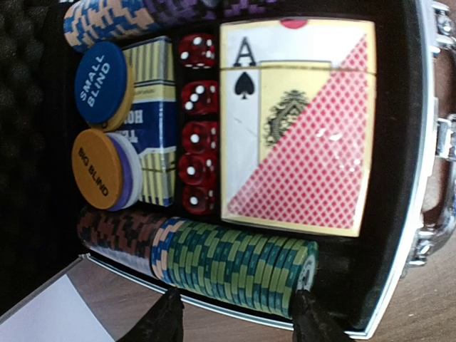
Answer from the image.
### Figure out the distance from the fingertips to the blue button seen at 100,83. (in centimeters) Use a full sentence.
The gap from the gripper tips to the blue button seen at 100,83 is around 13 cm.

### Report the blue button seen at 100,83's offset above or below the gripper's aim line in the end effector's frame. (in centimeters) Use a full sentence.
The TCP, moving up or down in the gripper's frame to center on the blue button seen at 100,83, needs to go 9 cm up.

